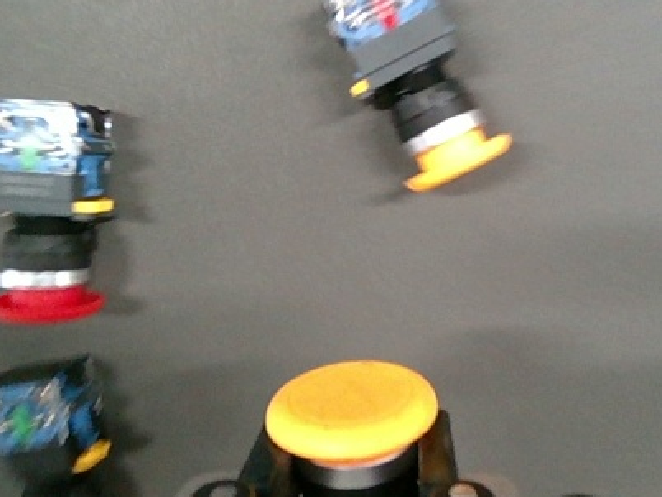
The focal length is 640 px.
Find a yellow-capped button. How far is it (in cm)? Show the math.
Pixel: (349, 413)
Edge pixels: (265, 413), (437, 413)
Size in pixels = 437 - 265 = 172 px
Real size ~ 4.0 cm
Depth = focal length * real size / size in pixels = 640 * 4.0 / 172 = 14.9 cm
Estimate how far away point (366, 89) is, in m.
0.212
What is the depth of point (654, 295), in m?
0.251
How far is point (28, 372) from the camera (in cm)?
24.4
